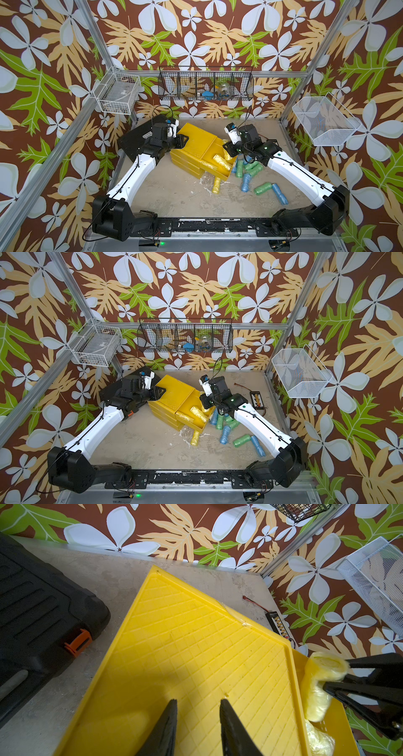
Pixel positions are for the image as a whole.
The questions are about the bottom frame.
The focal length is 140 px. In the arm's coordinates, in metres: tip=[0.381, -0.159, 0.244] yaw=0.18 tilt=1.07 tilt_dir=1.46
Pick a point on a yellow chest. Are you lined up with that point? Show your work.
Yellow chest: at (196, 639)
Going straight down, the gripper lands at: (194, 708)
Offset right in the picture ≈ 0.001 m
Offset up in the picture ≈ 0.053 m
Picture right, in the arm's axes = (cos(yaw), sin(yaw)) = (cos(0.18), sin(0.18)) = (0.984, 0.179)
Picture up, in the arm's axes = (-sin(yaw), cos(yaw)) = (-0.179, 0.984)
Move = offset right · picture right + offset up · picture up = 0.001 · (0.984, 0.179) + 0.053 · (-0.179, 0.984) = (-0.009, 0.052) m
New position = tip + move = (0.381, -0.159) + (-0.009, 0.052) = (0.372, -0.107) m
Distance to move = √((-0.009)² + 0.052²) = 0.053 m
Lined up (within 0.02 m)? 0.053 ≥ 0.02, so no
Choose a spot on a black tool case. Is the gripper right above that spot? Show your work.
Black tool case: at (39, 591)
Going straight down, the gripper lands at: (194, 708)
Offset right in the picture ≈ -0.188 m
Offset up in the picture ≈ 0.145 m
Picture right, in the arm's axes = (cos(yaw), sin(yaw)) = (cos(0.18), sin(0.18)) = (0.984, 0.179)
Picture up, in the arm's axes = (-sin(yaw), cos(yaw)) = (-0.179, 0.984)
Move = offset right · picture right + offset up · picture up = -0.188 · (0.984, 0.179) + 0.145 · (-0.179, 0.984) = (-0.211, 0.109) m
New position = tip + move = (0.381, -0.159) + (-0.211, 0.109) = (0.170, -0.050) m
Distance to move = √((-0.211)² + 0.109²) = 0.237 m
Lined up (within 0.02 m)? 0.237 ≥ 0.02, so no
